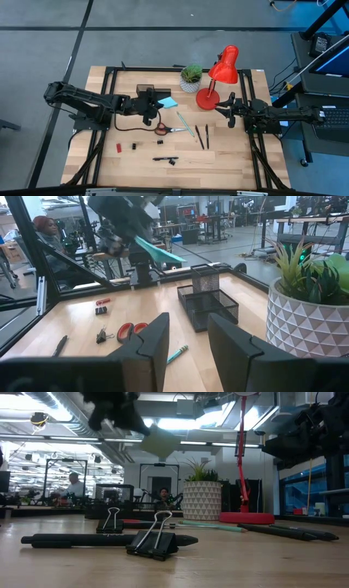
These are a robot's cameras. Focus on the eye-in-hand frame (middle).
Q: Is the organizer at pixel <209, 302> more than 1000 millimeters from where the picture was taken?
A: Nope
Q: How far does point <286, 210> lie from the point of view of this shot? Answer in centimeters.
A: It's about 315 centimeters away.
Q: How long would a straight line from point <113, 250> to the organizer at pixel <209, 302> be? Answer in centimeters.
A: They're about 28 centimeters apart.
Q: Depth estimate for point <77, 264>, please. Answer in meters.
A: Around 0.65 meters.
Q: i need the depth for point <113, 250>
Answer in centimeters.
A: I'd estimate 41 centimeters.
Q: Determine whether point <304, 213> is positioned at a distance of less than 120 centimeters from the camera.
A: Nope
